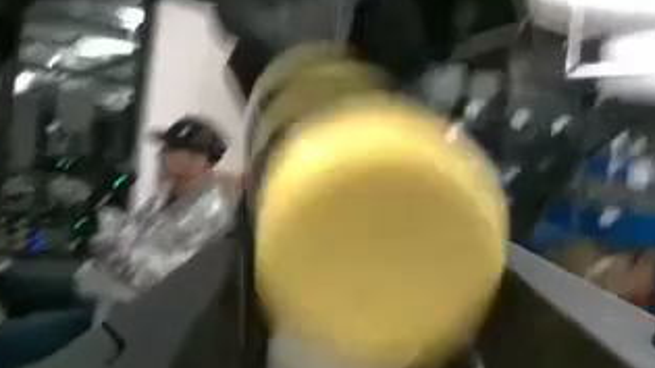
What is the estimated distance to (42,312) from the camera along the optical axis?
7.374ft

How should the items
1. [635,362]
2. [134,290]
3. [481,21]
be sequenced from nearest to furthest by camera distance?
[635,362] → [481,21] → [134,290]

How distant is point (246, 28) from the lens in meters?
0.203

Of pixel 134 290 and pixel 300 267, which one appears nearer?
pixel 300 267

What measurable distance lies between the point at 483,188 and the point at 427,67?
19.0cm

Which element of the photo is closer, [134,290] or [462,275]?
[462,275]

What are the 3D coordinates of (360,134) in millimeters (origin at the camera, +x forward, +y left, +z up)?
(84, -4, 6)

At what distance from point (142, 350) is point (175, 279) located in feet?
0.065

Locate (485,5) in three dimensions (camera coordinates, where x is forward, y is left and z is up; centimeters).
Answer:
(25.4, -6.0, 6.8)

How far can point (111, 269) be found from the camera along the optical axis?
206.6cm

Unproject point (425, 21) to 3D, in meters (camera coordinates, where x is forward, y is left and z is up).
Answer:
(0.262, -0.038, 0.063)

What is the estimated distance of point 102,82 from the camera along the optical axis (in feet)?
11.539

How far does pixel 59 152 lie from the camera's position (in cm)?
339.6

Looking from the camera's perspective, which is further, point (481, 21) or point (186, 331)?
point (481, 21)

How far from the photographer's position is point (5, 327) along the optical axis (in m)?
2.147

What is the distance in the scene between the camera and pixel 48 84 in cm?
342.2

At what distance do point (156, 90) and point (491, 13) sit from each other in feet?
10.965

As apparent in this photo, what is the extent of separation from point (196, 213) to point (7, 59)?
1.547 metres

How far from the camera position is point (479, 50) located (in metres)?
0.259

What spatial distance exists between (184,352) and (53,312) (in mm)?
2379

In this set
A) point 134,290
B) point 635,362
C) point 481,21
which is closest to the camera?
point 635,362

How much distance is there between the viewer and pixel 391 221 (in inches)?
3.33

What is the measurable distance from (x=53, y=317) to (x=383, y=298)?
2.316 m
